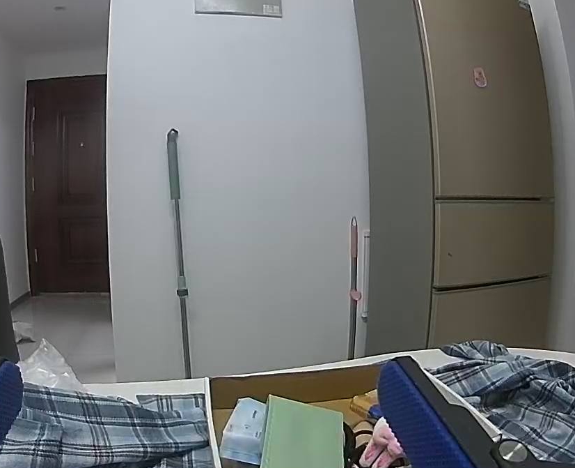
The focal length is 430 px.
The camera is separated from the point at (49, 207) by 365.3 cm.
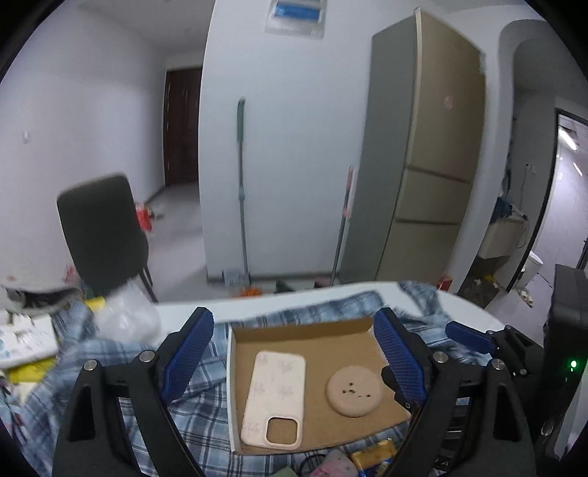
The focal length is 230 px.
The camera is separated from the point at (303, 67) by 94.4 cm.
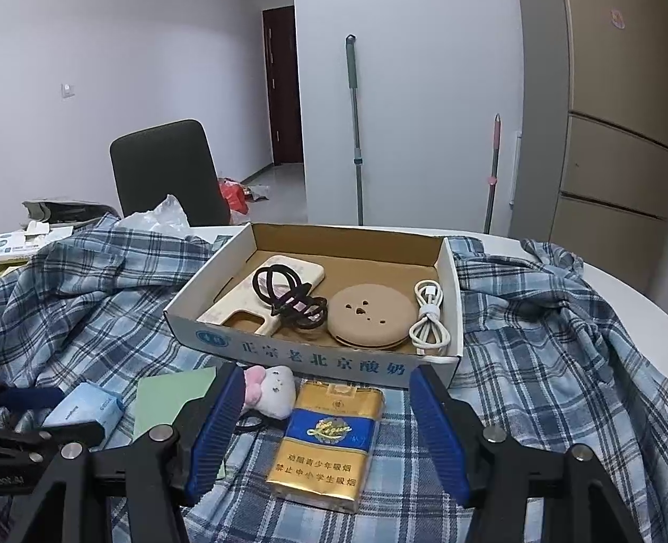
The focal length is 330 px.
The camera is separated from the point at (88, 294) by 30.6 cm.
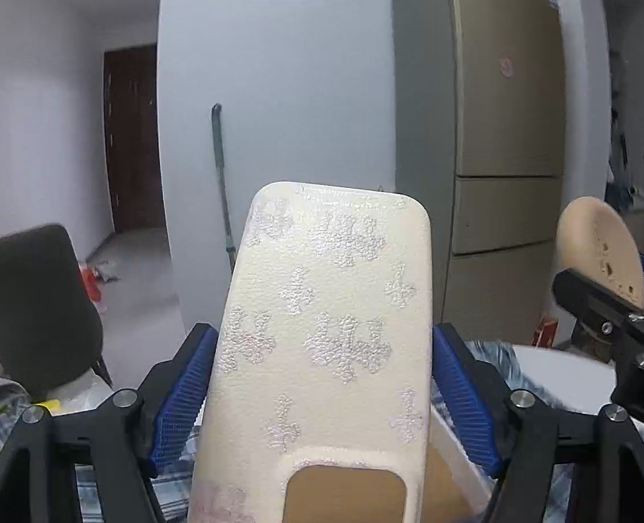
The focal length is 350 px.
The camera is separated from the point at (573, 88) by 109.2 cm.
